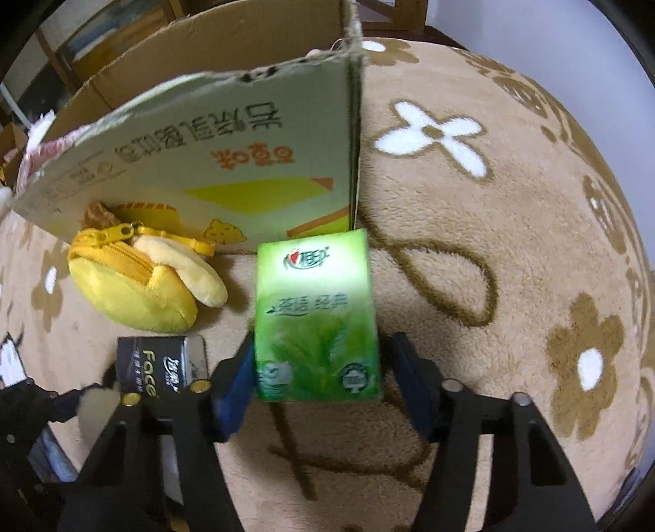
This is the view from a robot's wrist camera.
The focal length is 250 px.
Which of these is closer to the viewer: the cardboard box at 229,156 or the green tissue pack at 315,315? the cardboard box
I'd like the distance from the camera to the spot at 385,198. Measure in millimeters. approximately 145 millimeters
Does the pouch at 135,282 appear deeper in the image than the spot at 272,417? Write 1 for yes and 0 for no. 0
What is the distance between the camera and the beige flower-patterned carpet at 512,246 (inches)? approximately 5.0 inches
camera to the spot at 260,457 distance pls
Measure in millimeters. approximately 110 millimeters
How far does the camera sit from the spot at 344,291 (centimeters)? approximately 10.3 centimeters
